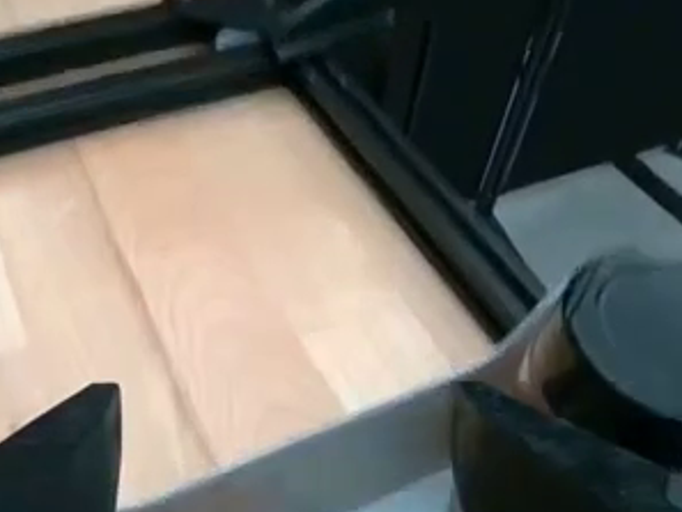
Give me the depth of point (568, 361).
About 0.164 m
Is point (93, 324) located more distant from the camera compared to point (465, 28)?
No
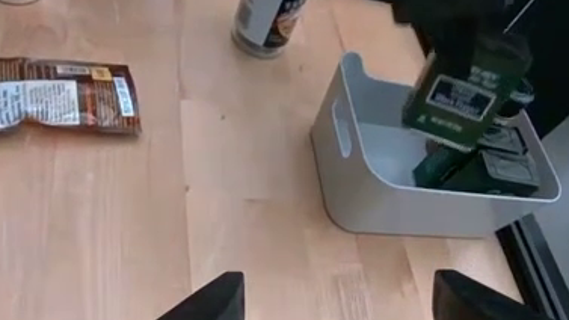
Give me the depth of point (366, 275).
About 0.390 m
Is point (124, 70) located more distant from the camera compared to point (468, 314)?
Yes
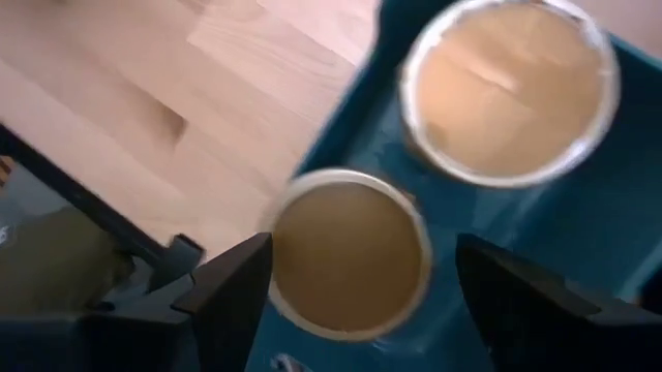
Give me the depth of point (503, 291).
About 0.080 m
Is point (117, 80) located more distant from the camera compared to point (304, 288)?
Yes
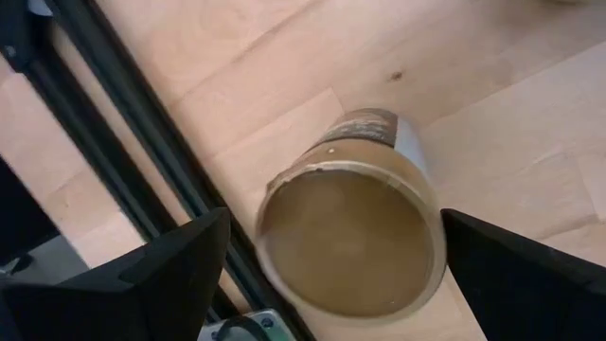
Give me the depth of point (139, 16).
About 0.202 m
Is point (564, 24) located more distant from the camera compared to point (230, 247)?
No
